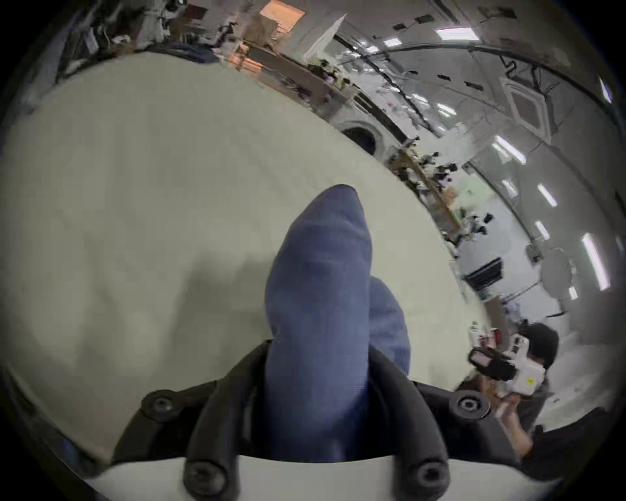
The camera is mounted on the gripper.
From where this photo was taken, how far away is the spot at pixel (205, 317)? Give it in cm. Number only.

12.1

From where this photo was taken, how far away is the spot at pixel (204, 286)? Give it in cm. Number only.

13.1

From where this photo was taken, how far away is the spot at pixel (299, 125)? Give it in cm. Number only.

48.6

